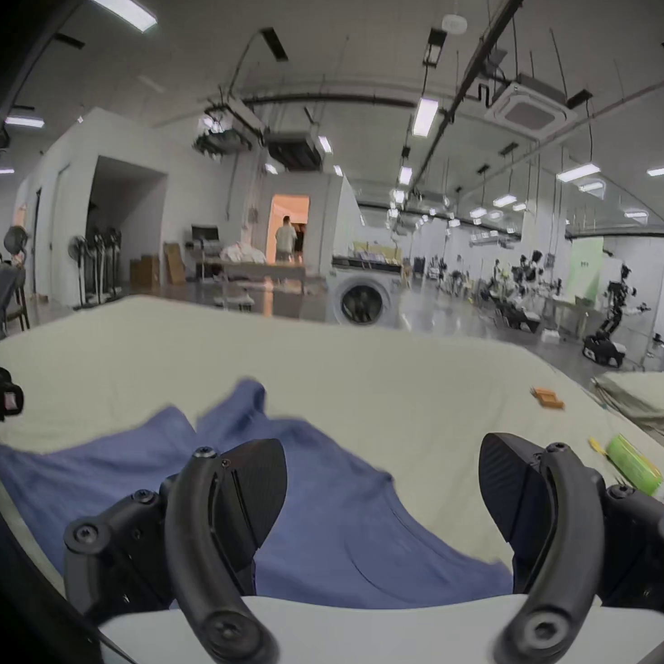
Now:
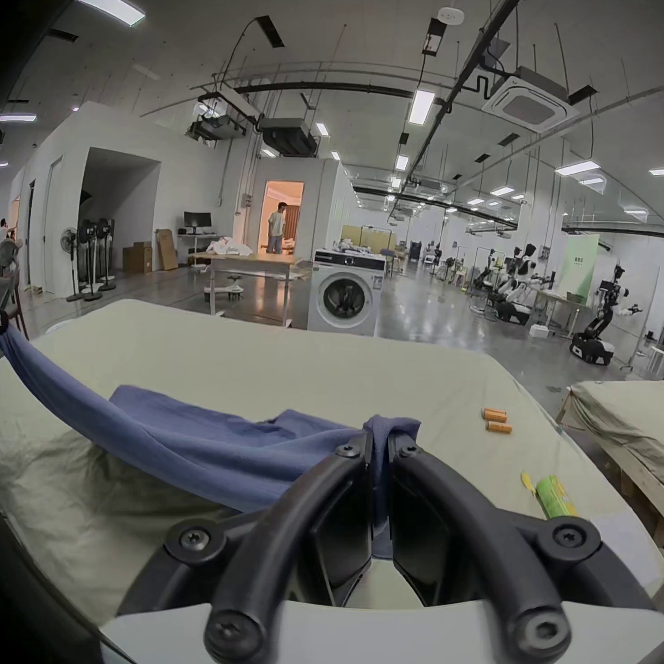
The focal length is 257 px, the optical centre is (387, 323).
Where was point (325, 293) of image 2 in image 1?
[342, 299]
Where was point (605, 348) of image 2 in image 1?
[617, 348]
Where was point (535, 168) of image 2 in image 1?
[536, 176]
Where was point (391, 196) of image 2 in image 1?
[394, 212]
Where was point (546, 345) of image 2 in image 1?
[558, 350]
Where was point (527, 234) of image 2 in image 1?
[531, 243]
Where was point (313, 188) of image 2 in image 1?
[319, 203]
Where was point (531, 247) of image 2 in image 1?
[538, 253]
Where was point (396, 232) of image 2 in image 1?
[401, 247]
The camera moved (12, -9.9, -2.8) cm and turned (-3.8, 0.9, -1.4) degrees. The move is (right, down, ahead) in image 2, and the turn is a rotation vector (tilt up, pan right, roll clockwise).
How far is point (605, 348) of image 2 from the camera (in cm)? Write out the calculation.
Same point in image 1: (617, 348)
Lens distortion: too large to triangulate
Depth ≈ 295.0 cm
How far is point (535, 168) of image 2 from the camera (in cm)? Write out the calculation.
Same point in image 1: (536, 176)
Lens distortion: too large to triangulate
Depth ≈ 552.3 cm
